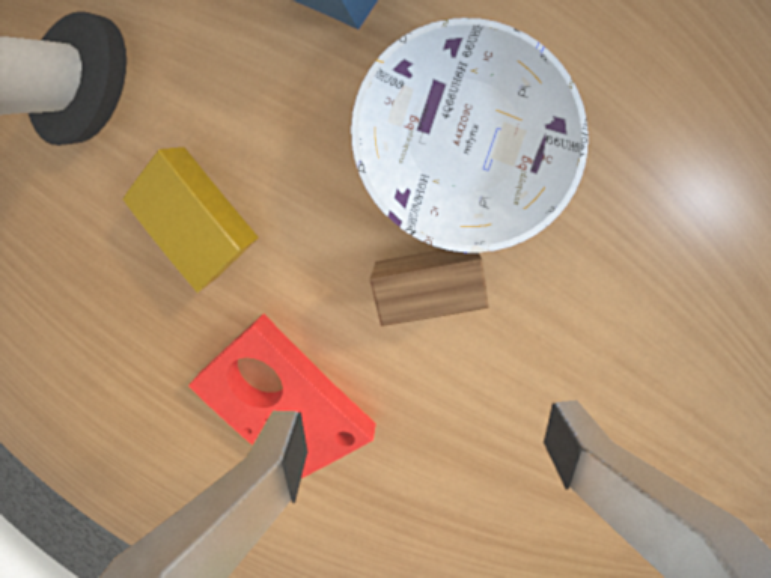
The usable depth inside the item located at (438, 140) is 3.0 cm.
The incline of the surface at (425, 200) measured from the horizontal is 47 degrees.
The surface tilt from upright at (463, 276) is 90 degrees.
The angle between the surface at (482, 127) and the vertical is 90 degrees.
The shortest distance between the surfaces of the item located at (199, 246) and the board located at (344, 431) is 3.5 cm.
